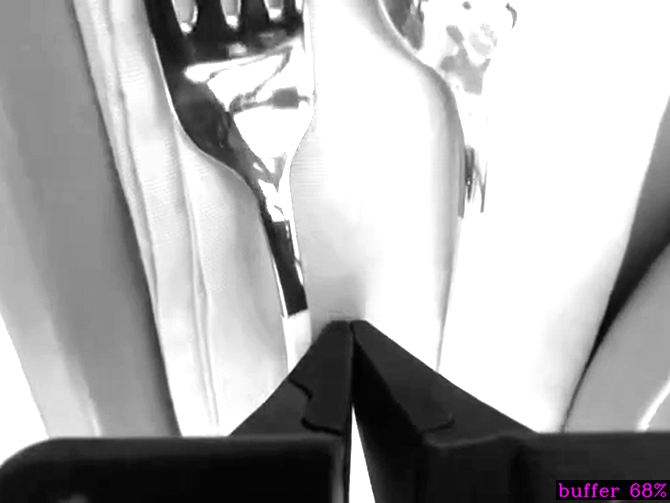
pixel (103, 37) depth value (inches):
2.8
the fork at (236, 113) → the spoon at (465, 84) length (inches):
1.8
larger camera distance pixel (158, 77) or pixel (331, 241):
pixel (331, 241)
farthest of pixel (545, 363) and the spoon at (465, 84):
pixel (545, 363)
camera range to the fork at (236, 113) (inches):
3.2
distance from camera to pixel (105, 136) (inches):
3.1
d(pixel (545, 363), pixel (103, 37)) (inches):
5.4
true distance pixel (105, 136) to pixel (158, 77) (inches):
0.6
